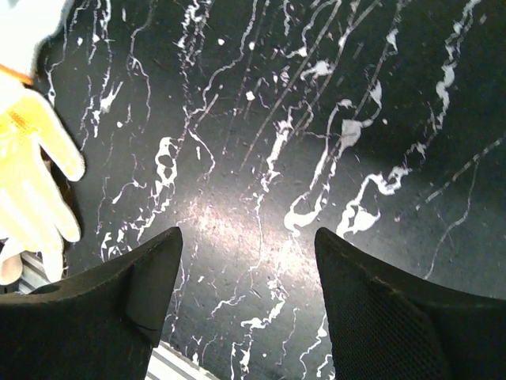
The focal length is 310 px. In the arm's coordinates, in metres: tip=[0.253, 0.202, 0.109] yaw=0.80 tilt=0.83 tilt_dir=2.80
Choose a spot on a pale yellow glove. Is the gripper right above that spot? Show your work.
Pale yellow glove: at (35, 217)
Spot straight below the gripper: (301, 205)
Offset right in the image ~ -0.289 m
Offset up in the image ~ -0.031 m
Image right, in the arm's axes = (cos(yaw), sin(yaw)) = (cos(0.80), sin(0.80)) = (0.697, 0.717)
Image up, in the arm's axes = (-sin(yaw), cos(yaw)) = (-0.717, 0.697)
Move = offset right * image right + offset up * image up = -0.289 * (0.697, 0.717) + (-0.031) * (-0.717, 0.697) = (-0.179, -0.229) m
New position = tip + move = (0.253, 0.202) + (-0.179, -0.229) = (0.074, -0.027) m
Distance to move = sqrt((-0.179)**2 + (-0.229)**2) = 0.291 m
Lined up (within 0.02 m)? 0.291 >= 0.02, so no
